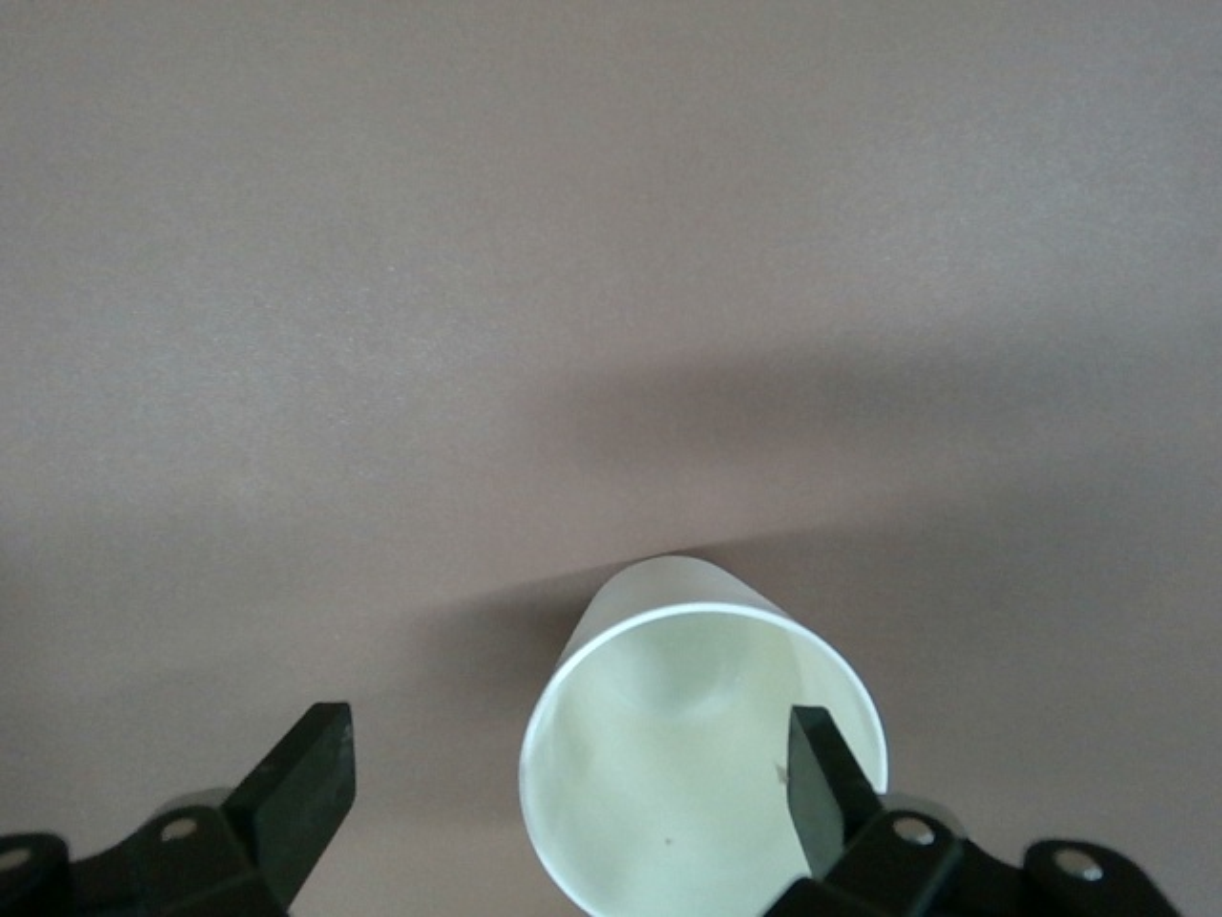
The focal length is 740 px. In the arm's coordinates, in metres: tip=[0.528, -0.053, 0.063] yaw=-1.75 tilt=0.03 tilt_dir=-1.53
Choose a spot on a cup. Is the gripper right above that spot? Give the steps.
Cup: pixel (655, 746)
Spot straight below the gripper: (575, 691)
Offset right in the image ≈ 0.023 m
Offset up in the image ≈ -0.027 m
Image right, in the arm's axes = (cos(yaw), sin(yaw)) = (cos(-1.75), sin(-1.75)) = (-0.178, -0.984)
Image up, in the arm's axes = (-sin(yaw), cos(yaw)) = (0.984, -0.178)
Move = offset right × image right + offset up × image up = 0.023 × (-0.178, -0.984) + (-0.027) × (0.984, -0.178) = (-0.031, -0.018) m
Target = tip + move = (0.528, -0.053) + (-0.031, -0.018) = (0.497, -0.071) m
Distance to move = √((-0.031)² + (-0.018)²) = 0.036 m
Lined up (within 0.02 m)? 0.036 ≥ 0.02, so no
